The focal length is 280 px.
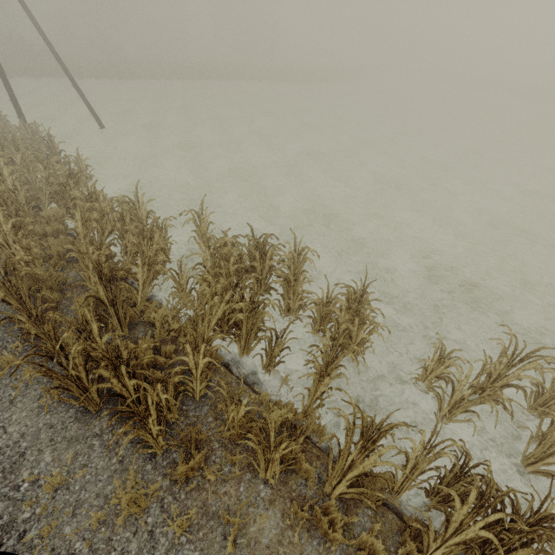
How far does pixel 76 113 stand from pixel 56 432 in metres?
27.3

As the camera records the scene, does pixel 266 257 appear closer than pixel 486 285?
Yes

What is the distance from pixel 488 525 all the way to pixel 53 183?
12.6 metres

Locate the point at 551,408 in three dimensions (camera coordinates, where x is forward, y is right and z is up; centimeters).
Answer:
(484, 479, -228)

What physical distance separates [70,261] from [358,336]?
7.40m

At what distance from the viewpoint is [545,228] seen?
11734 mm

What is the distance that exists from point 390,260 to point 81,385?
28.2ft

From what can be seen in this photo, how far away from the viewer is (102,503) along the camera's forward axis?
11.8ft

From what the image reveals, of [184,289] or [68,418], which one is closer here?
[68,418]

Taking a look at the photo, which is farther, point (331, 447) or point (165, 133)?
point (165, 133)

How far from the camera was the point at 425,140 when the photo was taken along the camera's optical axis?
22266 mm

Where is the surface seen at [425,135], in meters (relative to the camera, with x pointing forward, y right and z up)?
(23.33, 12.43, 11.92)

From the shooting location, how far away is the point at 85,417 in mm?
4375

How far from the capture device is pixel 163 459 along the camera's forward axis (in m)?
4.01

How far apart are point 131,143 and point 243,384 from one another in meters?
17.6

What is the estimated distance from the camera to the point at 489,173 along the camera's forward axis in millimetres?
17000

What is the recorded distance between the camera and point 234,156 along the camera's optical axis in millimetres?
16312

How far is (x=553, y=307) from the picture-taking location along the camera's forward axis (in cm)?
788

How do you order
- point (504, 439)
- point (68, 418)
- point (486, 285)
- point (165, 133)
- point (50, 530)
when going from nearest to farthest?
point (50, 530)
point (68, 418)
point (504, 439)
point (486, 285)
point (165, 133)

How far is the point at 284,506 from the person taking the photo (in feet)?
12.1

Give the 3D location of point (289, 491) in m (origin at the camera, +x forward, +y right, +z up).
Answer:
(3.82, 0.16, -2.94)

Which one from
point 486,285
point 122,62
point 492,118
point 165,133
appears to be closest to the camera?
point 486,285
